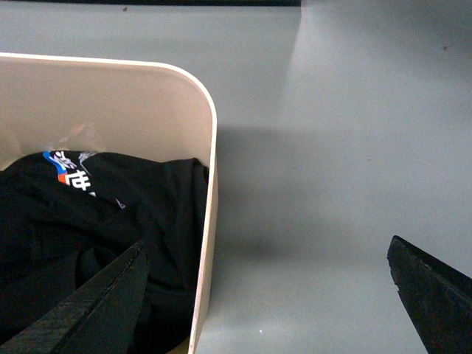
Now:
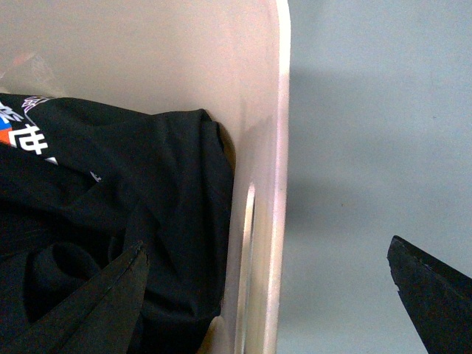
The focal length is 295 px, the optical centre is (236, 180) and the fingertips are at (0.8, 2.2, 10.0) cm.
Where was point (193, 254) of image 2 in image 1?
[186, 253]
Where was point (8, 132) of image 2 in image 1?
[65, 175]
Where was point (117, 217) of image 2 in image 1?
[135, 232]
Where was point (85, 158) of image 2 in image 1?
[116, 192]
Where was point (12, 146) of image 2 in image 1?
[67, 184]
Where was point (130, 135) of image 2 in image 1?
[147, 176]
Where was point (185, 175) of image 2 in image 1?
[182, 201]
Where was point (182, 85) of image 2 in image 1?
[179, 143]
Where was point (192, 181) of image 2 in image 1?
[186, 205]
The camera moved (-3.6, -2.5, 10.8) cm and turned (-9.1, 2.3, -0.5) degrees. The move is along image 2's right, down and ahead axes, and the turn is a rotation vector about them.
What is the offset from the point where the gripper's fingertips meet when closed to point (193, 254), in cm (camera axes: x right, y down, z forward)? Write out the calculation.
Match in image 1: (186, 253)
Lens distortion: small
With the camera's turn undone = (186, 253) rotated by (9.1, -2.3, 0.5) degrees = (175, 205)
Parallax in y = 205 - 254 = -49 px
Pixels from centre = 205 - 180 = 25 px
Depth = (focal length × move down - pixels from centre × move ahead) / parallax = (295 × (-2.5) - 25 × 10.8) / (-49) = (-737.5 - 270) / (-49) = -1007.5 / (-49) = 20.6 cm
Right of the camera = (x - centre x) × depth / focal length = (193 - 236) × 20.6 / 295 = -3.0 cm
Down from the camera = (y - centre y) × depth / focal length = (254 - 180) × 20.6 / 295 = 5.2 cm
Offset = (right, down, depth) - fingertips = (-3.0, 5.2, 20.6) - (0.8, 2.2, 10.0) = (-3.8, 3.0, 10.6) cm
Between the fingers? no
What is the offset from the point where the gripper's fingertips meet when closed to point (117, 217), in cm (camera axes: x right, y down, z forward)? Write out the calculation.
Match in image 1: (135, 232)
Lens distortion: small
With the camera's turn undone = (135, 232) rotated by (9.1, -2.3, 0.5) degrees = (123, 184)
Parallax in y = 184 - 217 = -33 px
Pixels from centre = 184 - 180 = 4 px
Depth = (focal length × move down - pixels from centre × move ahead) / parallax = (295 × (-2.5) - 4 × 10.8) / (-33) = (-737.5 - 43.2) / (-33) = -780.7 / (-33) = 23.7 cm
Right of the camera = (x - centre x) × depth / focal length = (117 - 236) × 23.7 / 295 = -9.6 cm
Down from the camera = (y - centre y) × depth / focal length = (217 - 180) × 23.7 / 295 = 3.0 cm
Offset = (right, down, depth) - fingertips = (-9.6, 3.0, 23.7) - (0.8, 2.2, 10.0) = (-10.4, 0.8, 13.7) cm
Between the fingers? no
